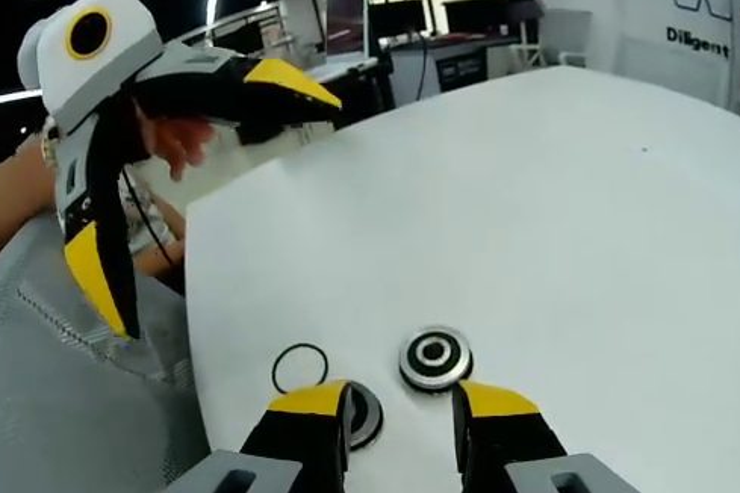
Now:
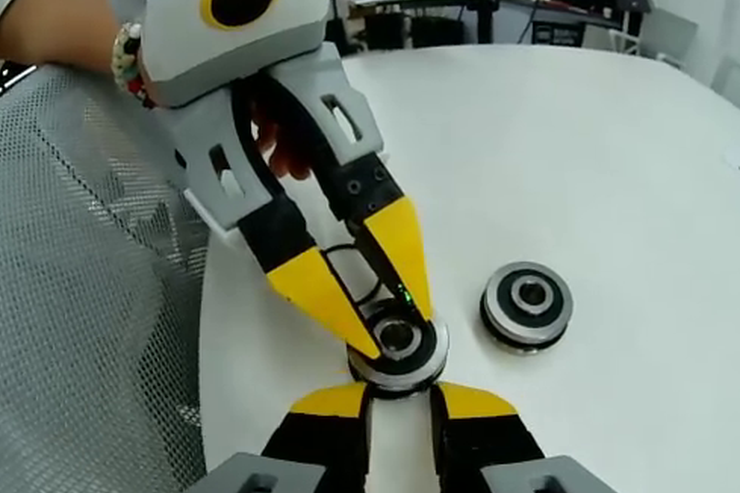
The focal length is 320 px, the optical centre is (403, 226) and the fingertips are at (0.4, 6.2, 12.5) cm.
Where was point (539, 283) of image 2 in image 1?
[438, 342]
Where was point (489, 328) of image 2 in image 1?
[410, 384]
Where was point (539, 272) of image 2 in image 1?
[438, 333]
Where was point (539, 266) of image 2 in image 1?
[438, 327]
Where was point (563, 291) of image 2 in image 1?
[460, 341]
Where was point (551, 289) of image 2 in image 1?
[448, 343]
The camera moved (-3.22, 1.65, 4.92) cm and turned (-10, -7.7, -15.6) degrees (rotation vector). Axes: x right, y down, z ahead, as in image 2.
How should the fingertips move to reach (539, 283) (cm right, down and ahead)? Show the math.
In image 1: (438, 342)
Lens distortion: too large to triangulate
Depth ~ 13.4 cm
Right of the camera ~ 6.2 cm
Down from the camera ~ 2.6 cm
Offset = (right, down, depth) - fingertips = (6.2, 2.6, 13.4) - (0.4, 6.2, 12.5) = (5.8, -3.6, 0.9) cm
Between the fingers? no
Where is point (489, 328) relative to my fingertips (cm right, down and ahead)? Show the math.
In image 1: (410, 384)
Lens distortion: too large to triangulate
Depth ~ 13.2 cm
Right of the camera ~ 3.8 cm
Down from the camera ~ 4.5 cm
Offset = (right, down, depth) - fingertips = (3.8, 4.5, 13.2) - (0.4, 6.2, 12.5) = (3.4, -1.7, 0.7) cm
Between the fingers? maybe
